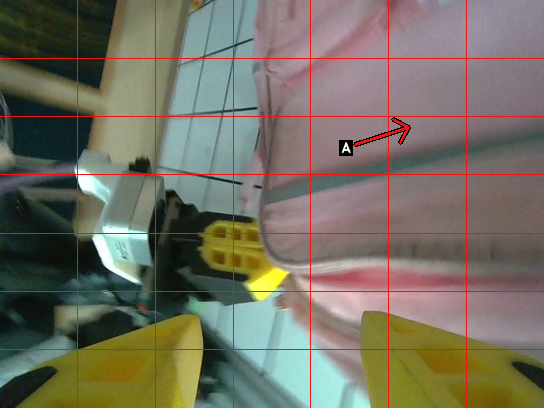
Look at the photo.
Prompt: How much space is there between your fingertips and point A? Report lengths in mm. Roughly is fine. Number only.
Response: 133

